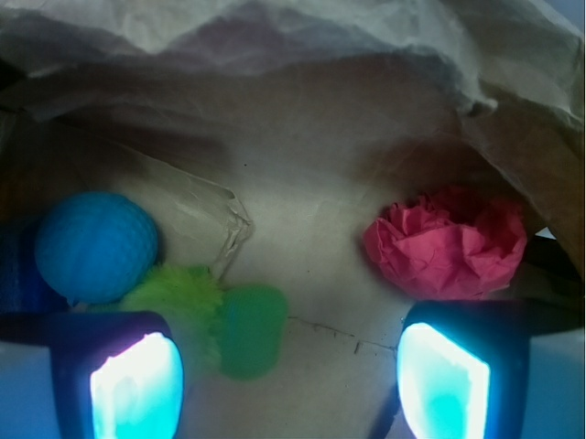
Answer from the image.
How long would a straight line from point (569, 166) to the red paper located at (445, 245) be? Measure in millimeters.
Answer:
42 millimetres
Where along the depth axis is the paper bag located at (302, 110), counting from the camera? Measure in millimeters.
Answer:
It's 114 millimetres away.
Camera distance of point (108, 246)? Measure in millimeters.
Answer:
About 100 millimetres from the camera.
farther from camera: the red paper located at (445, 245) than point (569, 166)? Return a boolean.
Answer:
true
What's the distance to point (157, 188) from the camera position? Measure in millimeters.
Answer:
The camera is 127 millimetres from point (157, 188).
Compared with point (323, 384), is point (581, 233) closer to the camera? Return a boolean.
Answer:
true
